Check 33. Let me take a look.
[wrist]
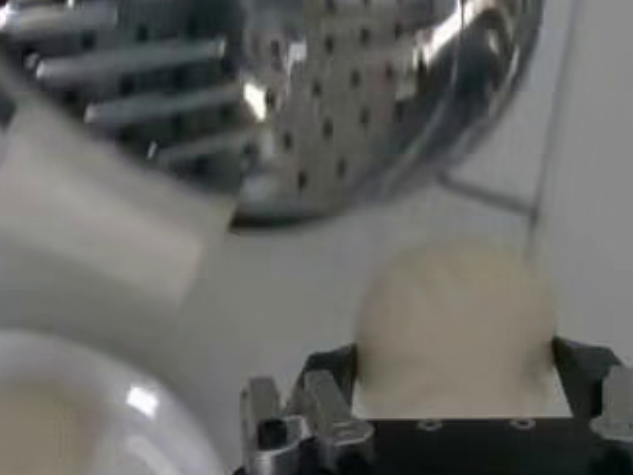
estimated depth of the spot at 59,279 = 440 mm
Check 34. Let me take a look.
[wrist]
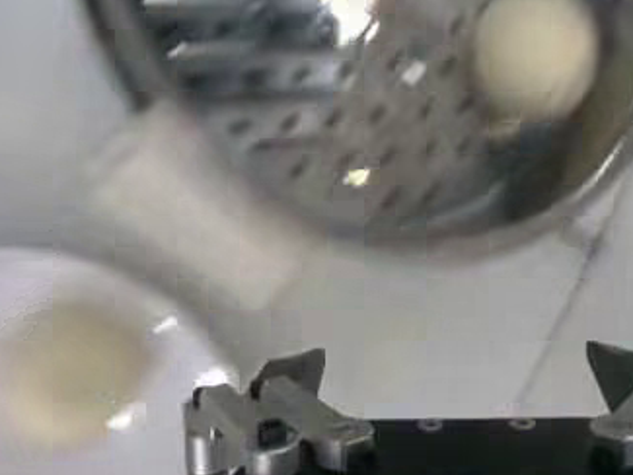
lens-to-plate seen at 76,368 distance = 438 mm
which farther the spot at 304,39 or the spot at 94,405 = The spot at 94,405
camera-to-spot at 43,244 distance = 431 mm
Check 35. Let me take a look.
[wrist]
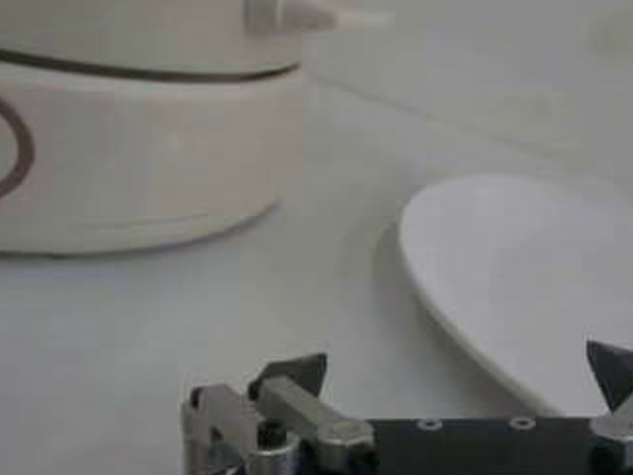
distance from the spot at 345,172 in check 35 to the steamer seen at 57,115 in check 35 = 253 mm
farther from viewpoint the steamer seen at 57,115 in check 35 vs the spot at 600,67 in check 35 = The spot at 600,67 in check 35
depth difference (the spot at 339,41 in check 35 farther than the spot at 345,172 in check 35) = 193 mm
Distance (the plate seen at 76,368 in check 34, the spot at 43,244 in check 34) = 81 mm
